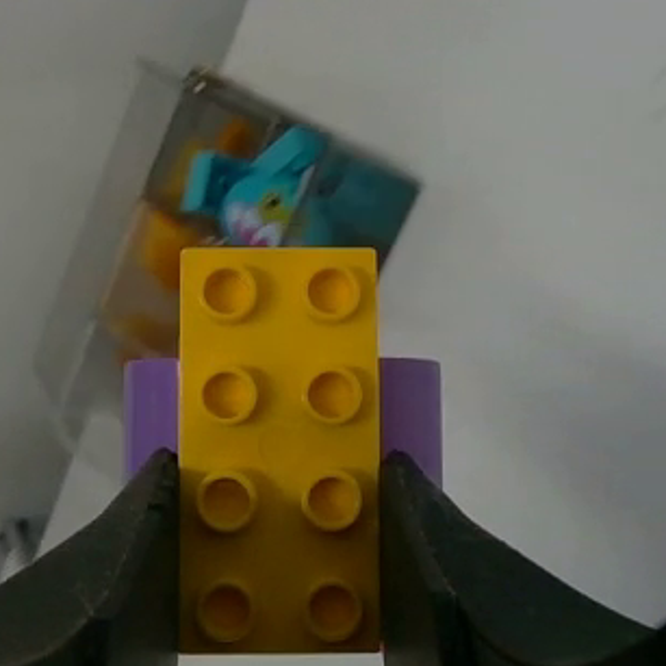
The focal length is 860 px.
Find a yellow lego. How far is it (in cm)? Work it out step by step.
Location: (276, 337)
Opposite edges: (278, 248), (278, 651)
Size in the image = 651 - 248 = 403 px
Physical size ≈ 6.2 cm
Distance = focal length · physical size / size in the image = 860 · 6.2 / 403 = 13.2 cm
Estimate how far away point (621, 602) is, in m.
0.292
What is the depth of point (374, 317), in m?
0.136
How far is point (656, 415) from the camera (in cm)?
29.6
